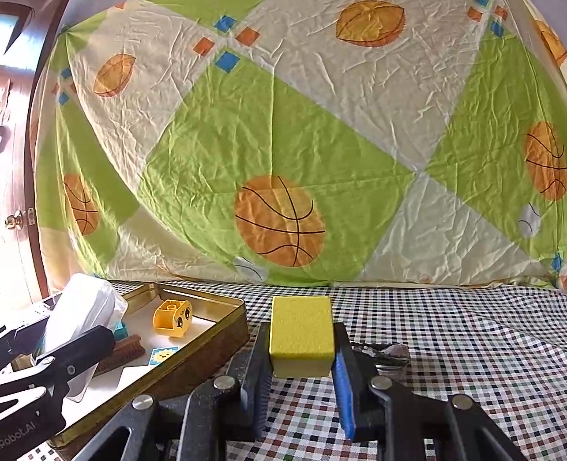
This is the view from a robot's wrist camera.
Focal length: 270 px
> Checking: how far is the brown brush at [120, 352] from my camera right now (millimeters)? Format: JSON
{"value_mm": 253}
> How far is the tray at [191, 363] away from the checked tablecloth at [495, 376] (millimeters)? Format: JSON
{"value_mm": 316}
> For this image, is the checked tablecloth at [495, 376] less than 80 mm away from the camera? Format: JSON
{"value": false}
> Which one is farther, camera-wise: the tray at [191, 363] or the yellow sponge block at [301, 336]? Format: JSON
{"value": "tray"}
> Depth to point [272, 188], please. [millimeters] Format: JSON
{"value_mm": 453}
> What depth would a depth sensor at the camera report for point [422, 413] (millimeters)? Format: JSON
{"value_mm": 58}
